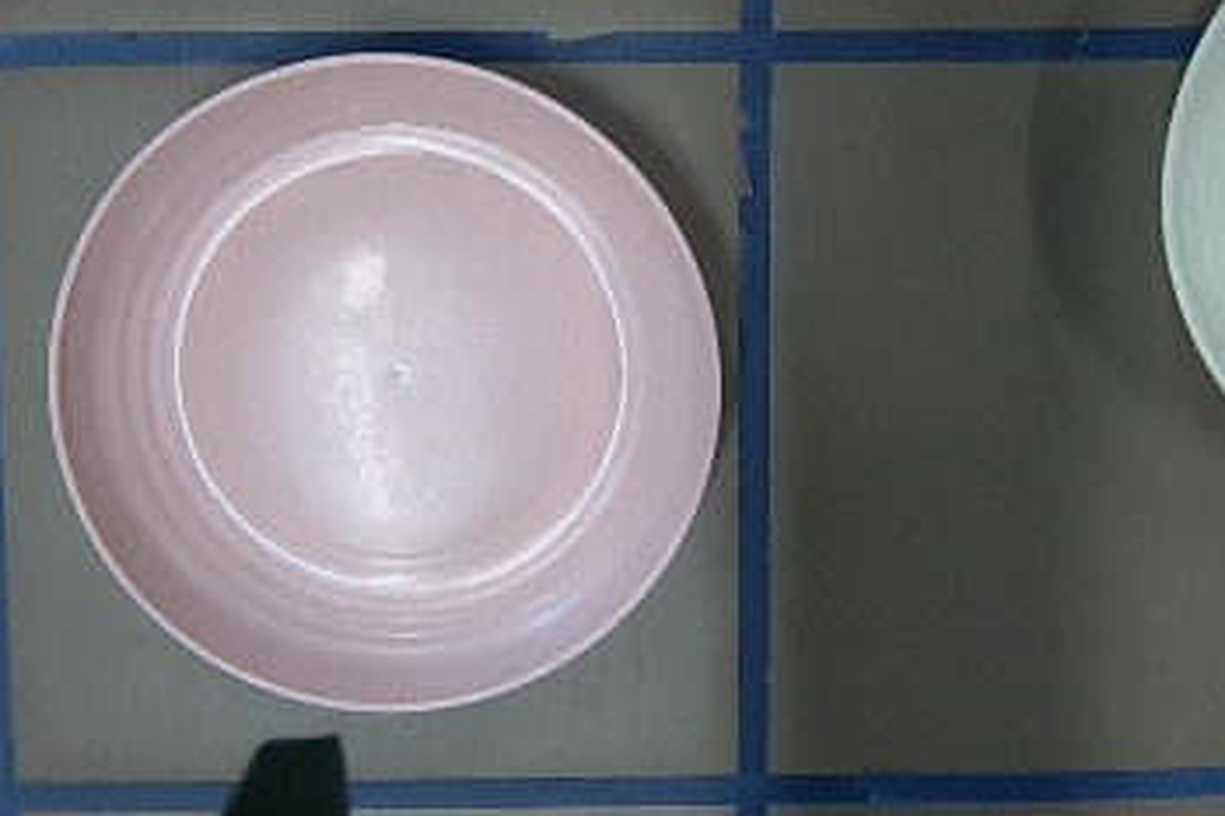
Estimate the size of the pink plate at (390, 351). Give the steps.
True span ≈ 20.4 cm
Opposite edges: (50, 383), (719, 383)
Span in pixels = 719 - 50 = 669 px
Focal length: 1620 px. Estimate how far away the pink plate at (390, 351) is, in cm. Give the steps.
Distance = focal length × true span / span in pixels = 1620 × 20.4 / 669 = 49.4 cm
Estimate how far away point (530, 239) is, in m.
0.51
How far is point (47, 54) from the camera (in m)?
0.50
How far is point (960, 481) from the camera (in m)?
0.52
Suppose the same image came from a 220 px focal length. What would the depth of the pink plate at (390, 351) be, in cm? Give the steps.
Distance = focal length × true span / span in pixels = 220 × 20.4 / 669 = 6.7 cm
